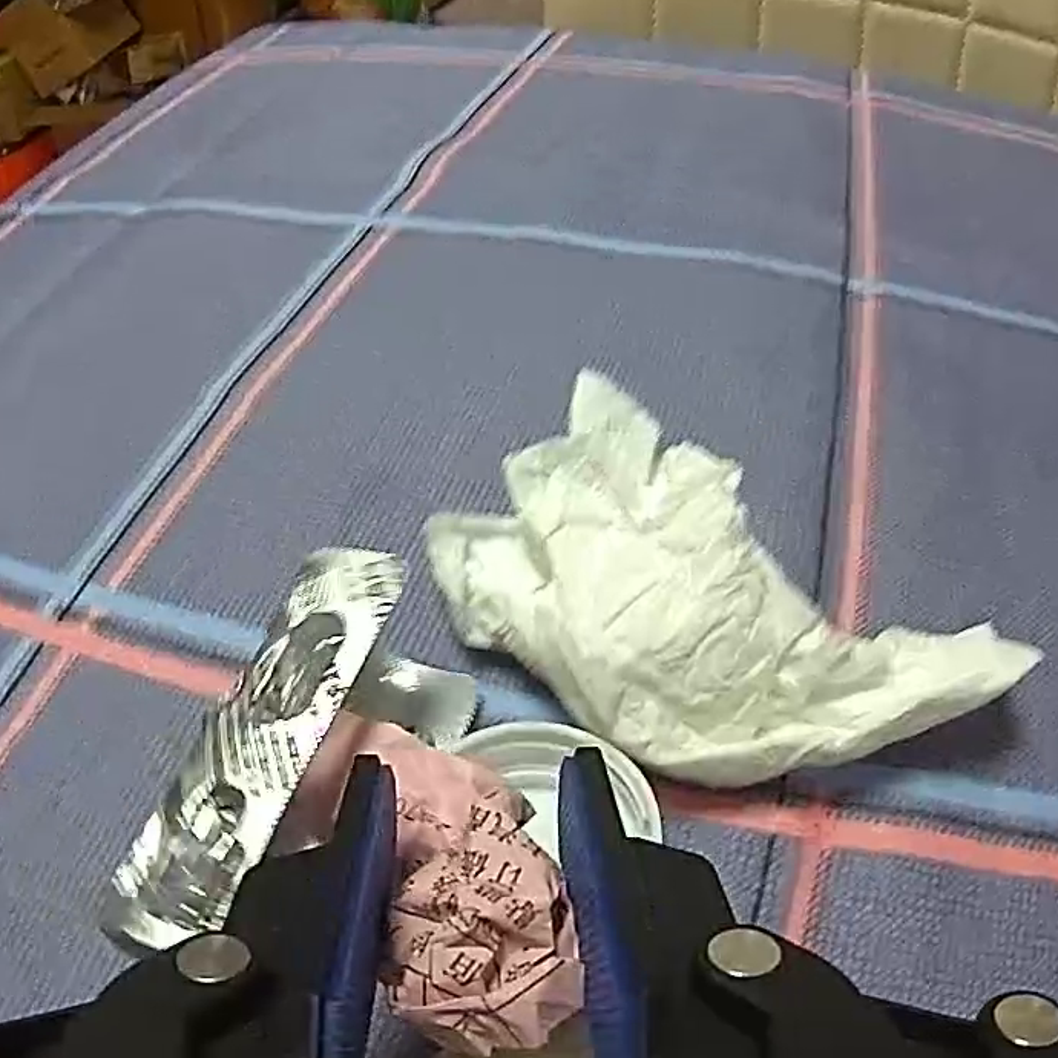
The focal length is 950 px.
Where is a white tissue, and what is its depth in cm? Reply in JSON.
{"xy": [624, 581], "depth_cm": 15.2}
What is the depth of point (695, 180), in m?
0.300
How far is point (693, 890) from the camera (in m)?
0.090
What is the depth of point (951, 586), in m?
0.178
